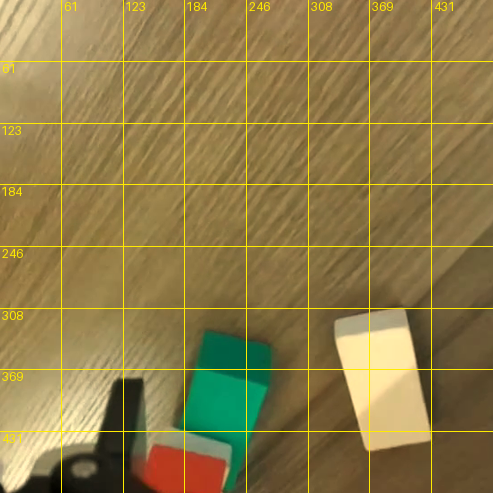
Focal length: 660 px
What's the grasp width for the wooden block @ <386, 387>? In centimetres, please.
2.9 cm or so.
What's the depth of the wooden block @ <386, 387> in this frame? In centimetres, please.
27.2 cm from the camera.
